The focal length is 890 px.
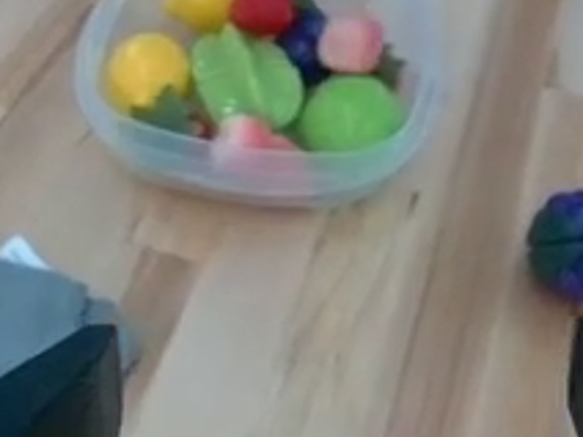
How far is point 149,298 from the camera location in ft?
1.307

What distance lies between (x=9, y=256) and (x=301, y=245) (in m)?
0.135

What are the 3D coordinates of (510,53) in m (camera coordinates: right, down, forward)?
(0.126, -0.095, 0.517)

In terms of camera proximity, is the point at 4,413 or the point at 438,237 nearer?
the point at 4,413

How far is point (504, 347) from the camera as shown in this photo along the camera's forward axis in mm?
399

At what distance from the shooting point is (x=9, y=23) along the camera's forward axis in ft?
1.644

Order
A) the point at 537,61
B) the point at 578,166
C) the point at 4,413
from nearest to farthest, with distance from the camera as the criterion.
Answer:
the point at 4,413
the point at 578,166
the point at 537,61

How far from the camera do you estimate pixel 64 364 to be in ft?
0.303

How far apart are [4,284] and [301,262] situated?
0.134 m

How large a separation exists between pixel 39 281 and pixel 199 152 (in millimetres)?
89

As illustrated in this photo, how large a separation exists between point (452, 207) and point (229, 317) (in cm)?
12.8

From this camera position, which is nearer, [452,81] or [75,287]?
[75,287]

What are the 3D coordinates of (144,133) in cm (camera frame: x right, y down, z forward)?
(-6.6, -3.8, 39.3)

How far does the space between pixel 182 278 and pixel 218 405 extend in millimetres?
64

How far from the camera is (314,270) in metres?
0.415

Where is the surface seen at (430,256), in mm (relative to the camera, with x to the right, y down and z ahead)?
(65, 18, 425)

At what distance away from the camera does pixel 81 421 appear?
8.8 cm

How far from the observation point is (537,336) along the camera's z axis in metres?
0.403

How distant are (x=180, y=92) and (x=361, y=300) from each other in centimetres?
13.2

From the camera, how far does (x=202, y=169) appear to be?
39.1 centimetres

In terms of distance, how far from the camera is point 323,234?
42.8 centimetres

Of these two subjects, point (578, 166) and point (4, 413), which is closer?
point (4, 413)

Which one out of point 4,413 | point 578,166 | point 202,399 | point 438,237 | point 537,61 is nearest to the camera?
point 4,413
